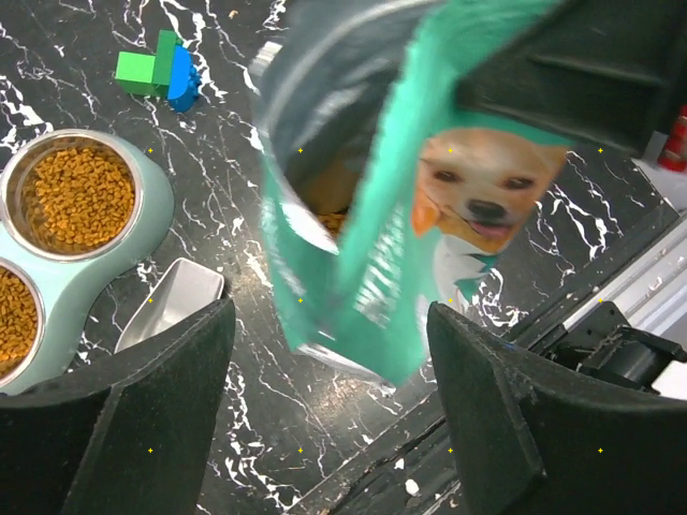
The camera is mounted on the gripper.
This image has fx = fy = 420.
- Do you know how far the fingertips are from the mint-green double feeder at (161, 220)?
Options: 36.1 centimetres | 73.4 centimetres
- 36.1 centimetres
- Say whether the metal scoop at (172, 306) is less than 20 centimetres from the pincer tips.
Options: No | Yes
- No
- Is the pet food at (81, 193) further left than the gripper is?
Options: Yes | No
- Yes
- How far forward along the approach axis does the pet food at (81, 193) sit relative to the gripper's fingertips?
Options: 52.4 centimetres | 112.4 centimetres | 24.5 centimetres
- 24.5 centimetres
